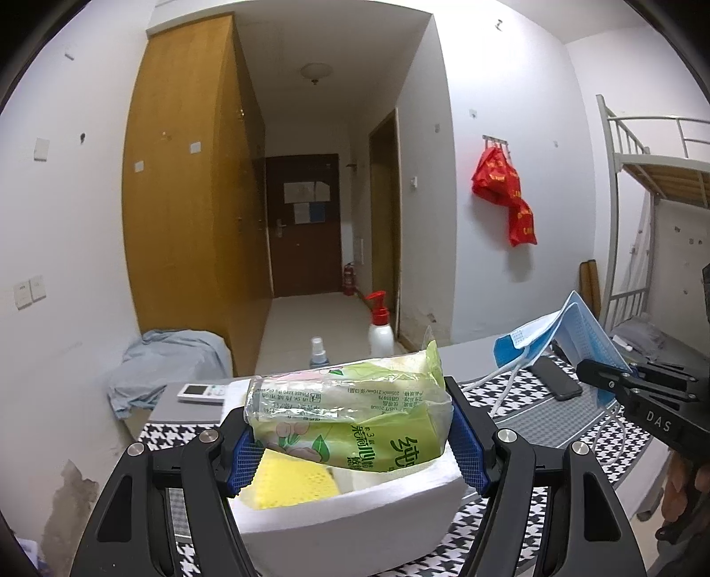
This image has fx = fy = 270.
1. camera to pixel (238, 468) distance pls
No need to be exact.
Around 0.07 meters.
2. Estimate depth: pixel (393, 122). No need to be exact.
Around 1.91 meters.
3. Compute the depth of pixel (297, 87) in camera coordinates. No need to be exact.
2.12 meters from the camera.
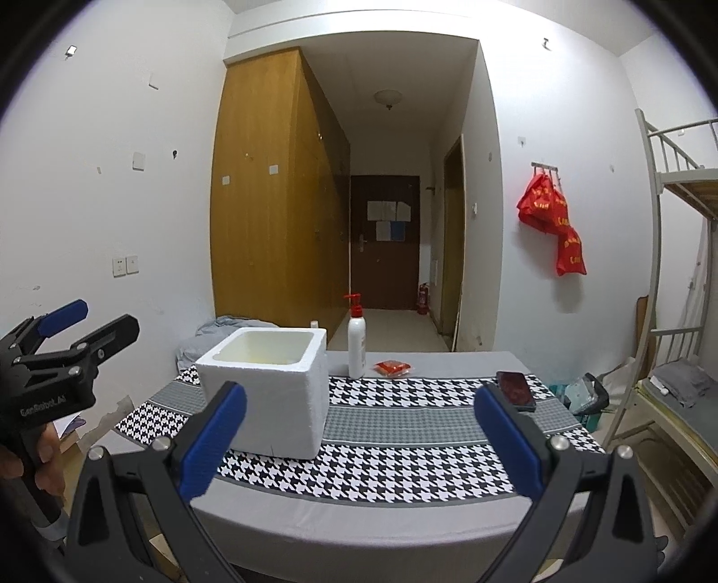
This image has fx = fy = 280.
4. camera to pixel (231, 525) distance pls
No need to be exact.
Around 0.24 meters.
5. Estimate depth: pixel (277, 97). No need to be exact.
Around 1.38 meters.
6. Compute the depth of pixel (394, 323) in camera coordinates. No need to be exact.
3.56 meters from the camera.
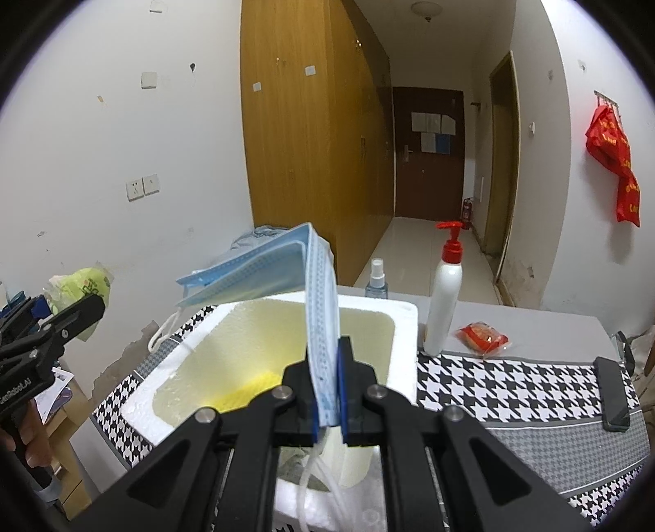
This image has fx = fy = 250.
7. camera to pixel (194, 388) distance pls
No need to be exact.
Around 0.16 meters.
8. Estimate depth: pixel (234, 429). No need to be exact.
Around 0.06 meters.
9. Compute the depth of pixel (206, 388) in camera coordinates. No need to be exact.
0.18 meters from the camera.
